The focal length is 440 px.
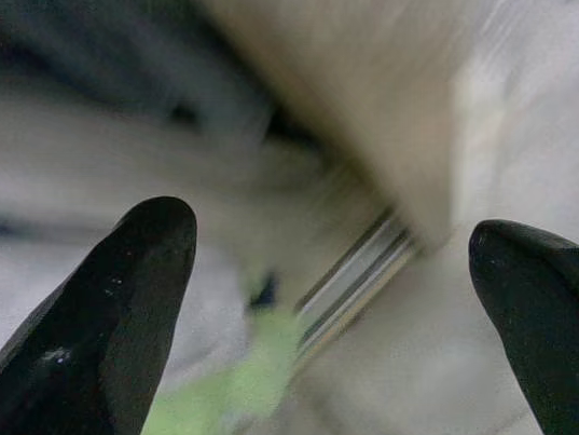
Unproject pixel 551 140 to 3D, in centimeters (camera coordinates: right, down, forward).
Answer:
(38.2, -11.1, 62.1)

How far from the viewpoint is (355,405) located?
0.66 meters

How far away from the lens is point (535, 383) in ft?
0.26

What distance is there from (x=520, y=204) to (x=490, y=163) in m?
0.07

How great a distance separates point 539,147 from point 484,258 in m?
0.63

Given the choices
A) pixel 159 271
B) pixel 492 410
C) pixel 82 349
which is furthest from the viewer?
pixel 492 410

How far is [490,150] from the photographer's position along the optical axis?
0.65 m

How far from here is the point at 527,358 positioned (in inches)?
3.15

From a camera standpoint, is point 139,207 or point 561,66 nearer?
point 139,207

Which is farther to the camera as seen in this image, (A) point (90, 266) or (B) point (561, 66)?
(B) point (561, 66)

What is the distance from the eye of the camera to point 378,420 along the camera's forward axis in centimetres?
64.4

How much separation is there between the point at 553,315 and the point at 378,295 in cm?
62.3

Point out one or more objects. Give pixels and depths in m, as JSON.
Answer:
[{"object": "metal rail", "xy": [357, 274], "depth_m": 0.614}]

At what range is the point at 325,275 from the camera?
0.62 m

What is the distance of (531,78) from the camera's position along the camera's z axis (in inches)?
25.06

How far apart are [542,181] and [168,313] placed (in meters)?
0.66

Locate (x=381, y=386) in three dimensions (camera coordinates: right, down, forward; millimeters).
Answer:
(135, 249, 650)

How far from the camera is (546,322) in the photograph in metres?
0.07
